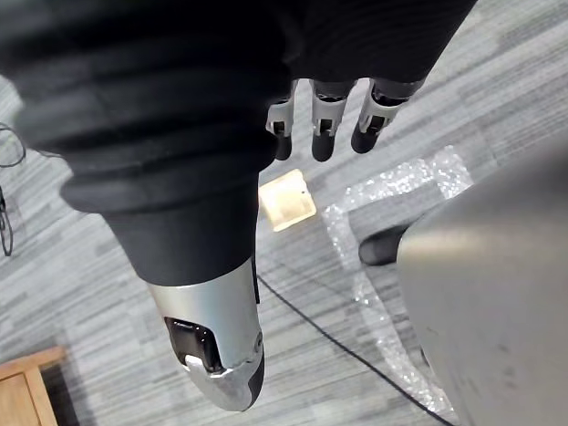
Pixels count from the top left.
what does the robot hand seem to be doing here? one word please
reaching
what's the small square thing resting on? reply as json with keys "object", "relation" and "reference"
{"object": "small square thing", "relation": "on", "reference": "floor"}
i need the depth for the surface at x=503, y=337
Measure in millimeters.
108 millimetres
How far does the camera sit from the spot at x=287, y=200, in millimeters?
652 millimetres
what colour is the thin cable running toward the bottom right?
black
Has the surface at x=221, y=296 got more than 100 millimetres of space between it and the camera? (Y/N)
N
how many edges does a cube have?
twelve edges
